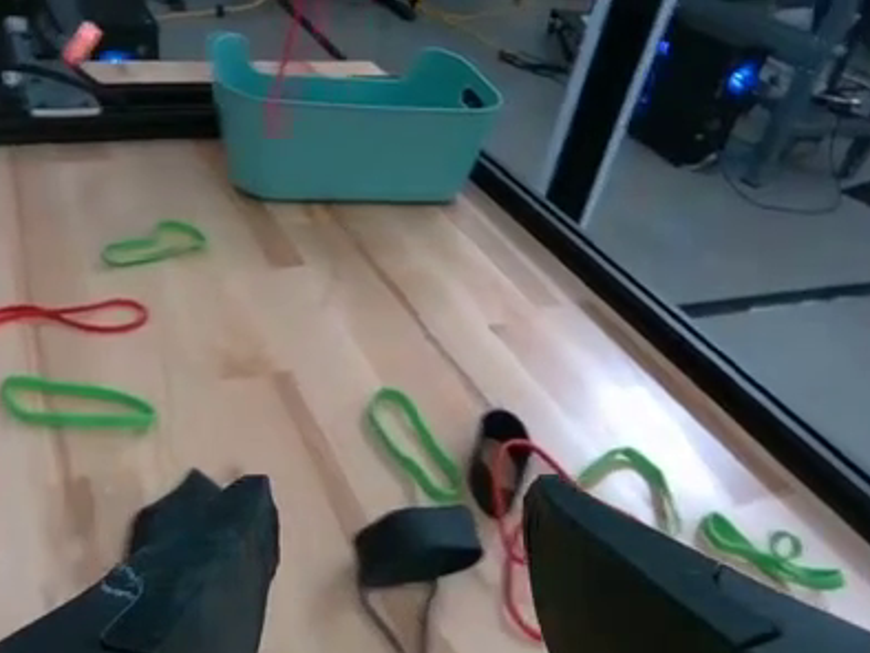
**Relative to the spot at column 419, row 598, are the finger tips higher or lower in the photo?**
higher

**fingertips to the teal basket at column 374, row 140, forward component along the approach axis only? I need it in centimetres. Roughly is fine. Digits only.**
42

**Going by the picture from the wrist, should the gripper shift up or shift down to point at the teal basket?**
up

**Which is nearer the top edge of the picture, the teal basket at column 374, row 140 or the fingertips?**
the teal basket at column 374, row 140

